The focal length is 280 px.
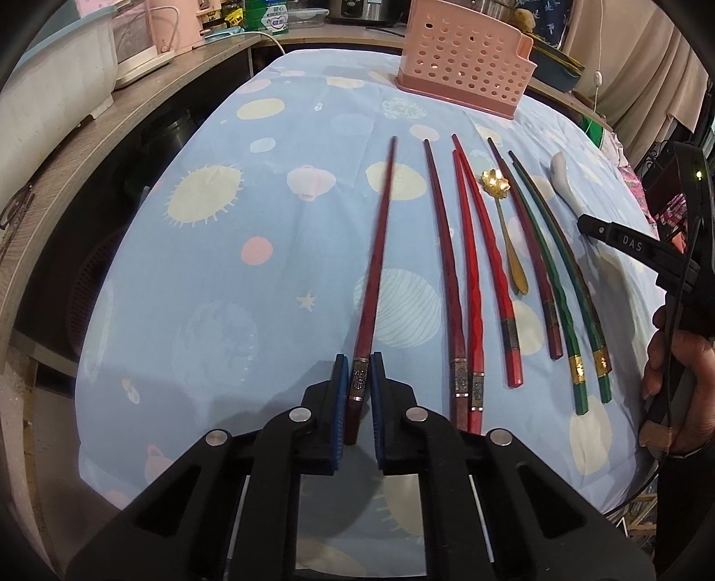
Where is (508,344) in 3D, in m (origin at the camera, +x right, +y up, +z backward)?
(0.085, -0.031, -0.137)

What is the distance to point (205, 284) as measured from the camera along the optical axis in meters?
0.140

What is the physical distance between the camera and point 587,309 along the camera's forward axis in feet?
0.499

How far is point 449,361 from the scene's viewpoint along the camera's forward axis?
13.2 centimetres

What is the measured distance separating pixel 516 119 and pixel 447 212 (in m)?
0.294

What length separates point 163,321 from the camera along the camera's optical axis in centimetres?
12.7

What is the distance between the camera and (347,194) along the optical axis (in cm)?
18.0

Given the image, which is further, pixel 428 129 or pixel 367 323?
pixel 428 129

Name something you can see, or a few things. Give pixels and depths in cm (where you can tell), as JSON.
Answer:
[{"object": "gold spoon", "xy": [510, 242], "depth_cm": 17.6}, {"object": "pink holder", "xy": [465, 58]}, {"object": "dark red chopstick", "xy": [378, 250], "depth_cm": 15.9}]

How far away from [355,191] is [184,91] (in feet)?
1.644

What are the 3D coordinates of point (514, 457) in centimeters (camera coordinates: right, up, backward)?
(3.8, -4.1, -5.0)

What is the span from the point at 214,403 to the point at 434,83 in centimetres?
40.4

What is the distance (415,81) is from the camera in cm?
27.9

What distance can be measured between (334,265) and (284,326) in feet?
0.144

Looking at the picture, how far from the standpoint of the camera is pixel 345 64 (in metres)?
0.332

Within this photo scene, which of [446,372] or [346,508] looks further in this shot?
[446,372]

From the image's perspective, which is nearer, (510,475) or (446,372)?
(510,475)

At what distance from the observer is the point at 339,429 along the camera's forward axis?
0.070m
